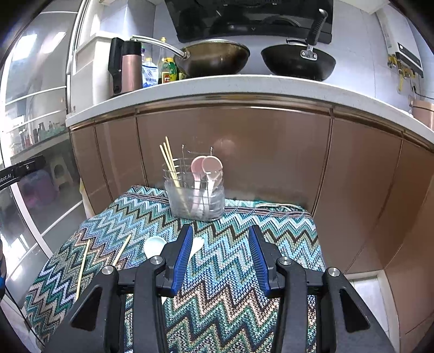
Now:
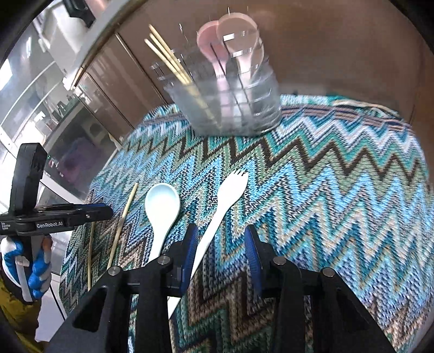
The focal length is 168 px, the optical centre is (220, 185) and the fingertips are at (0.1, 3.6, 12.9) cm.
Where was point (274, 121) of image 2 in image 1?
[219, 215]
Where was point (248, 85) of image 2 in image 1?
[210, 196]
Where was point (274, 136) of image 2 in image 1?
[218, 222]
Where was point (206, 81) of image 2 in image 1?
[188, 189]
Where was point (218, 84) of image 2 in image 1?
[194, 192]
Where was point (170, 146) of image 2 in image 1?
[155, 218]
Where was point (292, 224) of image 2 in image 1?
[226, 260]
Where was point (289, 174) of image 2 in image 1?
[224, 240]
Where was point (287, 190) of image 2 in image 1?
[223, 247]
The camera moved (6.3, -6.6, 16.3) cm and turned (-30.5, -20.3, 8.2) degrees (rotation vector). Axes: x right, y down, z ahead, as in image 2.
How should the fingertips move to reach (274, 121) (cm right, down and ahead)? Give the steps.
Match in image 1: (219, 215)
Lens distortion: small
Without the rotation = (219, 215) rotated by (30.5, 20.3, -8.2) degrees = (282, 116)
Shift in x = 282 - 274 = 8 px, too small to triangulate
Depth ≈ 19.4 cm
Right of the camera ≈ 6.9 cm
Down from the camera ≈ -8.1 cm
Offset = (right, down, depth) - fingertips = (6.9, -8.1, 19.4) - (0.1, 3.6, 12.9) = (6.8, -11.7, 6.5) cm
Between the fingers? no
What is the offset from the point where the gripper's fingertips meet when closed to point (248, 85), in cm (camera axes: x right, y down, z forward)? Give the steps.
Match in image 1: (210, 196)
Lens distortion: too large to triangulate
Depth ≈ 14.9 cm
Right of the camera ≈ 2.9 cm
Down from the camera ≈ -10.3 cm
Offset = (right, down, depth) - fingertips = (2.9, -10.3, 14.9) - (0.1, 3.6, 12.9) = (2.8, -13.9, 2.0) cm
Between the fingers? no
